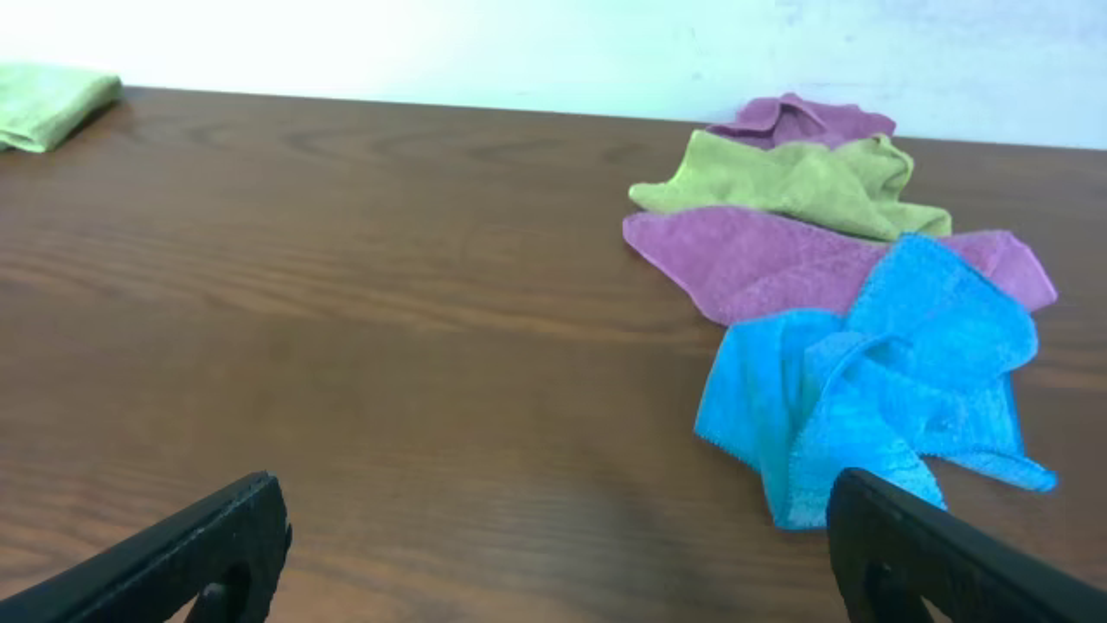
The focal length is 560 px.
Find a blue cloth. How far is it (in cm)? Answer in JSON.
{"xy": [867, 390], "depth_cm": 29.5}
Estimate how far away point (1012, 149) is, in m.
0.60
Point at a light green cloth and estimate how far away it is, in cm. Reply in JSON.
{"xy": [824, 187], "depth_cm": 43.6}
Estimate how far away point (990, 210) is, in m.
0.52
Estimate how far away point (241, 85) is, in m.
0.68
